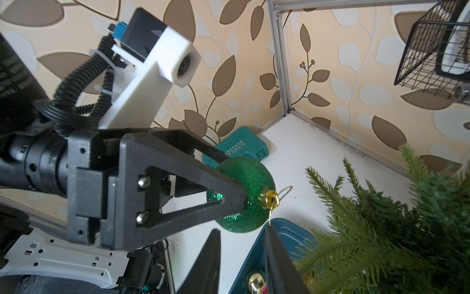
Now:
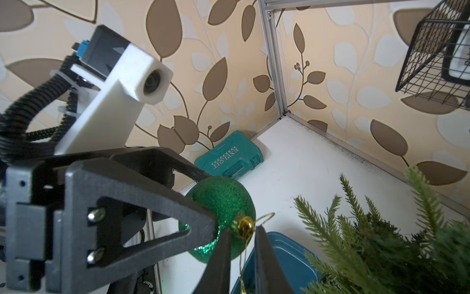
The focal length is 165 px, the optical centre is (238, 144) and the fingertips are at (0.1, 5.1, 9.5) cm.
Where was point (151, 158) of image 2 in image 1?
[175, 138]
